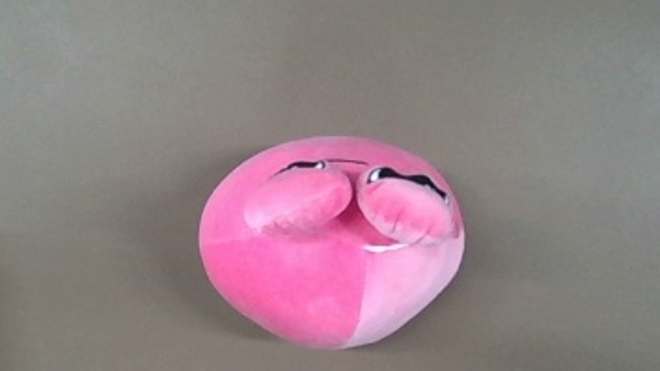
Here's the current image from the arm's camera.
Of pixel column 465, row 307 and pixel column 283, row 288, pixel column 283, row 288 is higher.
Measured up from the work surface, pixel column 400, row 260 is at 14.6 centimetres.
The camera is 57.7 centimetres above the work surface.
